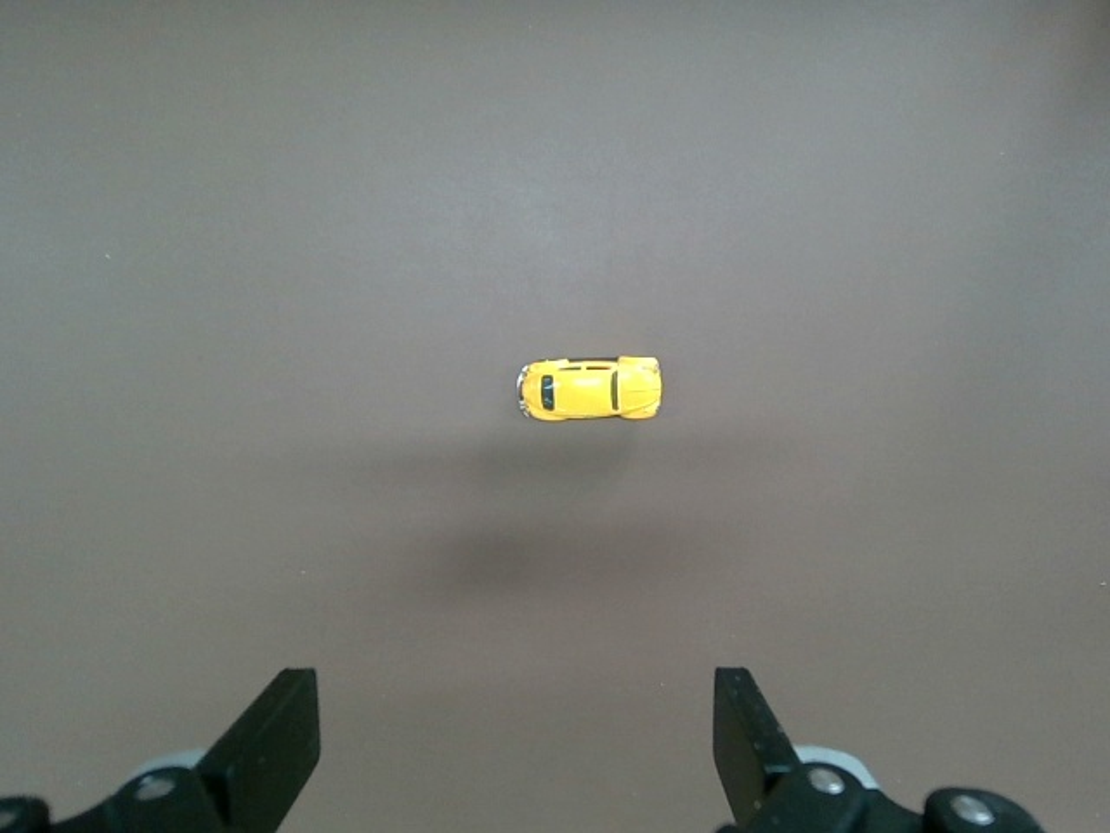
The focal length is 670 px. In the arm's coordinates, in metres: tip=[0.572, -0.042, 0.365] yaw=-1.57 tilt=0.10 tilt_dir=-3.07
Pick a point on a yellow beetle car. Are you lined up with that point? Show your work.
Yellow beetle car: pixel (557, 389)
Where the gripper would land: (543, 419)
Gap right in the image ≈ 0.012 m
Gap up in the image ≈ 0.024 m
Image right, in the arm's axes = (cos(yaw), sin(yaw)) = (cos(-1.57), sin(-1.57)) = (0.001, -1.000)
Image up, in the arm's axes = (-sin(yaw), cos(yaw)) = (1.000, 0.001)
Move = gap right * image right + gap up * image up = 0.012 * (0.001, -1.000) + 0.024 * (1.000, 0.001) = (0.024, -0.012) m
Target = tip + move = (0.572, -0.042) + (0.024, -0.012) = (0.596, -0.054) m
Distance to move = sqrt(0.024^2 + (-0.012)^2) = 0.027 m
Lined up (within 0.02 m)? 0.027 >= 0.02, so no
